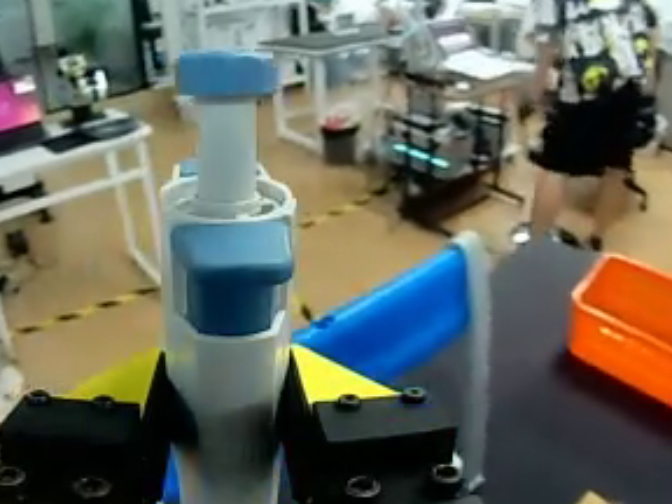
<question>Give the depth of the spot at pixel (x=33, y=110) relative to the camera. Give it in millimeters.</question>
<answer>1623mm.</answer>
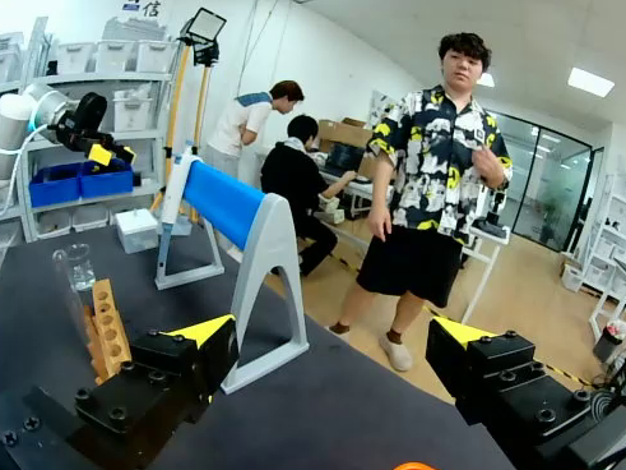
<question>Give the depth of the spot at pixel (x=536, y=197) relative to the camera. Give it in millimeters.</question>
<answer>3850mm.</answer>
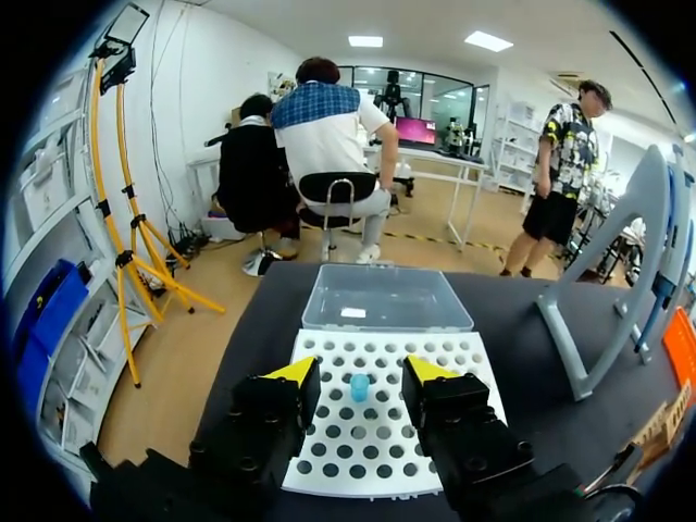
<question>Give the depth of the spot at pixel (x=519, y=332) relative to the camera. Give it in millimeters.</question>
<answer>227mm.</answer>
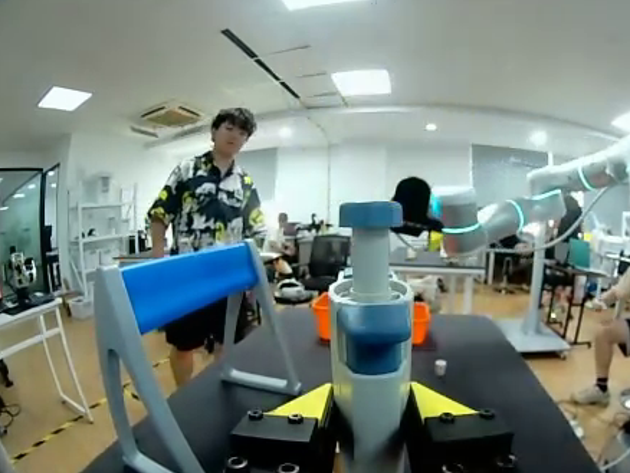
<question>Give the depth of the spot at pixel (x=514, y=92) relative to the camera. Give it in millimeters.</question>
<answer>2772mm.</answer>
